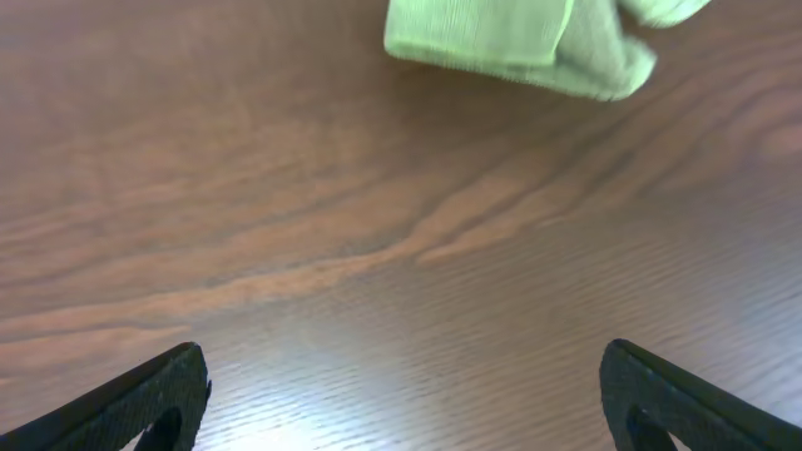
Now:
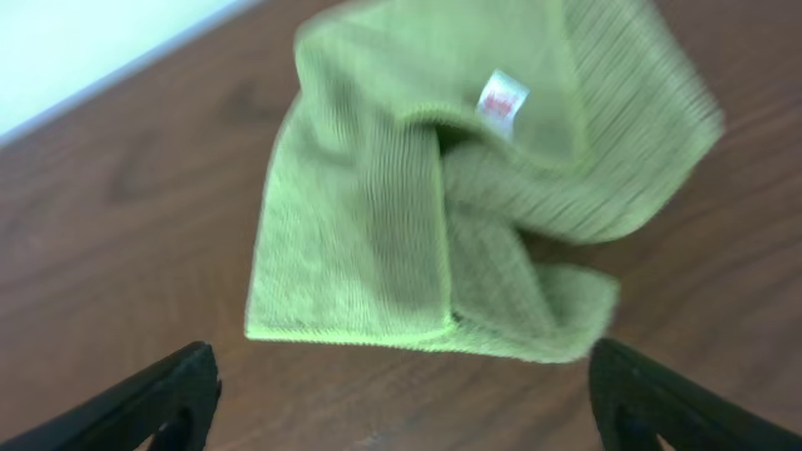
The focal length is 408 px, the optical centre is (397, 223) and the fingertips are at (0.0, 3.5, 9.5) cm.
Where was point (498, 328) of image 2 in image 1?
[585, 64]
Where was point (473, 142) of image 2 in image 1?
out of view
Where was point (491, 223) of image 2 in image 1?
out of view
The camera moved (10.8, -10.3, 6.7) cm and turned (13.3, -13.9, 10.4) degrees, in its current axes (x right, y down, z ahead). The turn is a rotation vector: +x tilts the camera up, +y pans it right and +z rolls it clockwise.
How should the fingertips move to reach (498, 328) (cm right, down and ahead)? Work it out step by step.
In image 1: (585, 64)
Lens distortion: small
Without the rotation = (585, 64) rotated by (-13.3, 13.9, -10.4) degrees = (674, 109)
Disparity in y = 109 − 328 = -219 px
Pixels from centre = 109 − 223 = -114 px
Depth = (focal length × move down − pixels from centre × move ahead) / disparity = (408 × (-10.3) − (-114) × 6.7) / (-219) = (-4202.4 − (-763.8)) / (-219) = -3438.6 / (-219) = 15.7 cm
Right of the camera = (x − centre x) × depth / focal length = (498 − 397) × 15.7 / 408 = 3.9 cm
Down from the camera = (y − centre y) × depth / focal length = (328 − 223) × 15.7 / 408 = 4.0 cm
From the fingertips = (right, down, depth) − fingertips = (3.9, 4.0, 15.7) − (0.0, 3.5, 9.5) = (3.9, 0.5, 6.2) cm
Between the fingers? no
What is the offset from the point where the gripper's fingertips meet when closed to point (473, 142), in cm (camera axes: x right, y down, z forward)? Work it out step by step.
In image 1: out of view, so can't triangulate
Depth ≈ 17.9 cm
Right of the camera = (x − centre x) × depth / focal length = (473 − 397) × 17.9 / 408 = 3.3 cm
Down from the camera = (y − centre y) × depth / focal length = (142 − 223) × 17.9 / 408 = -3.6 cm
From the fingertips = (right, down, depth) − fingertips = (3.3, -3.6, 17.9) − (0.0, 3.5, 9.5) = (3.3, -7.1, 8.4) cm
Between the fingers? no
